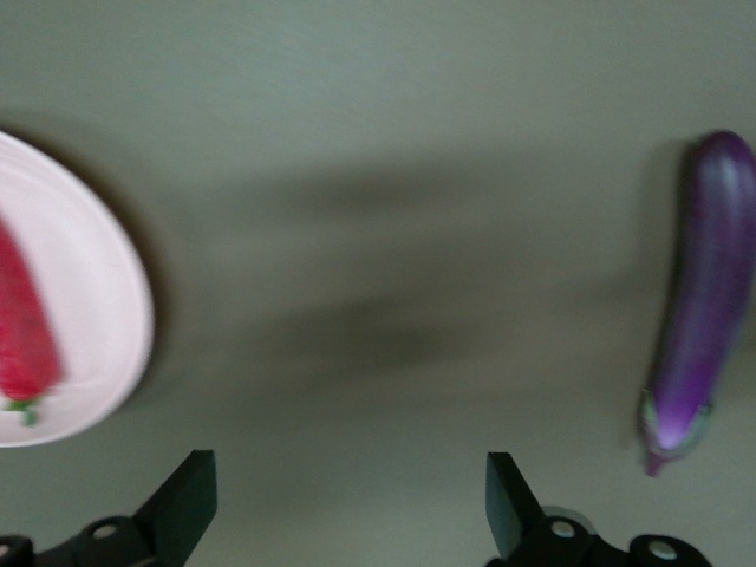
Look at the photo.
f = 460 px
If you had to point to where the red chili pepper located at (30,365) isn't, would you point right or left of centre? right
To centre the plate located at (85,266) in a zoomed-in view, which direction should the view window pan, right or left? left
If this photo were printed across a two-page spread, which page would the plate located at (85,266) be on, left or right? left
